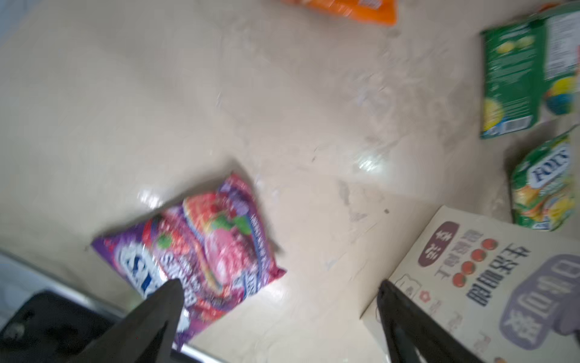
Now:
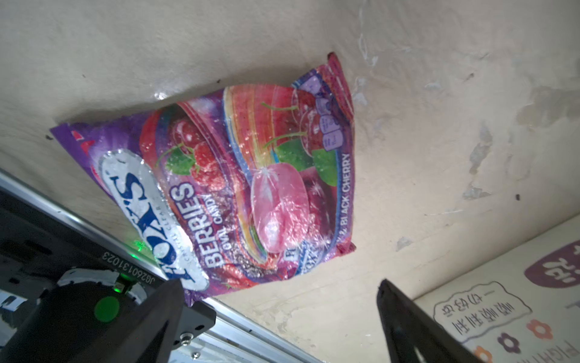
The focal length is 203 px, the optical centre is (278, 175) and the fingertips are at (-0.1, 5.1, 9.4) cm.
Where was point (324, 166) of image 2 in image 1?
[240, 225]
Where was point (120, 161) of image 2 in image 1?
[131, 250]
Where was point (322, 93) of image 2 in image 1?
[232, 190]
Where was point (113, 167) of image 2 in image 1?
[127, 254]
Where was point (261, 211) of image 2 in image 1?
[212, 258]
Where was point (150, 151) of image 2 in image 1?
[148, 240]
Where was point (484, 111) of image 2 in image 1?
[332, 172]
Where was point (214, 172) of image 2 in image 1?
[183, 243]
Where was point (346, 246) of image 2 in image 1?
[273, 269]
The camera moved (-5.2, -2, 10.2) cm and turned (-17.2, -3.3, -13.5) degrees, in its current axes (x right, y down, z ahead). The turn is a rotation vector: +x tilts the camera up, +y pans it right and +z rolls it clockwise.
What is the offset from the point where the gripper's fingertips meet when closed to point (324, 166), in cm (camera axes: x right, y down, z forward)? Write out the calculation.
In image 1: (240, 225)
Lens distortion: small
With the camera's turn undone = (240, 225) rotated by (17.2, 3.3, 13.5) degrees = (249, 155)
Disparity in x = 249 - 324 = -75 px
Pixels from centre = 249 - 278 = -29 px
Depth = (focal length * move right - pixels from centre * move ahead) / disparity = (203 * (-5.2) - (-29) * 10.2) / (-75) = (-1055.6 - (-295.8)) / (-75) = -759.8 / (-75) = 10.1 cm
Right of the camera = (x - centre x) * depth / focal length = (324 - 278) * 10.1 / 203 = 2.3 cm
Down from the camera = (y - centre y) * depth / focal length = (166 - 175) * 10.1 / 203 = -0.4 cm
From the fingertips = (right, down, depth) - fingertips = (2.3, -0.4, 10.1) - (-0.1, 5.1, 9.4) = (2.4, -5.5, 0.7) cm
Between the fingers? no
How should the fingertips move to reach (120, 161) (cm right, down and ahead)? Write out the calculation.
In image 1: (131, 250)
Lens distortion: small
With the camera's turn undone = (131, 250) rotated by (17.2, 3.3, 13.5) degrees = (148, 153)
Disparity in x = 148 - 120 = 28 px
Pixels from centre = 148 - 278 = -130 px
Depth = (focal length * move right - pixels from centre * move ahead) / disparity = (203 * (-5.2) - (-130) * 10.2) / 28 = (-1055.6 - (-1326)) / 28 = 270.4 / 28 = 9.7 cm
Right of the camera = (x - centre x) * depth / focal length = (120 - 278) * 9.7 / 203 = -7.5 cm
Down from the camera = (y - centre y) * depth / focal length = (161 - 175) * 9.7 / 203 = -0.7 cm
From the fingertips = (right, down, depth) - fingertips = (-7.5, -0.7, 9.7) - (-0.1, 5.1, 9.4) = (-7.4, -5.8, 0.3) cm
Between the fingers? no
